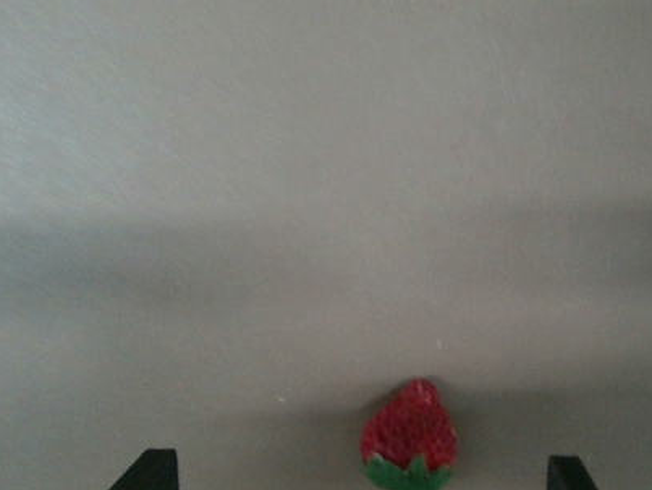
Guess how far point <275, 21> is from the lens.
approx. 20.5 centimetres
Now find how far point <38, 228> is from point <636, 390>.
approx. 21.0 centimetres
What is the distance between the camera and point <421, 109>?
approx. 20.4 centimetres
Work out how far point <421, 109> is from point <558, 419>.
approx. 11.8 centimetres
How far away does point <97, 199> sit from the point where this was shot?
approx. 21.4 centimetres
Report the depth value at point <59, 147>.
approx. 21.3 centimetres
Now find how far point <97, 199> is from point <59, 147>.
approx. 2.0 centimetres
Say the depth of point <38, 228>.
approx. 21.6 centimetres
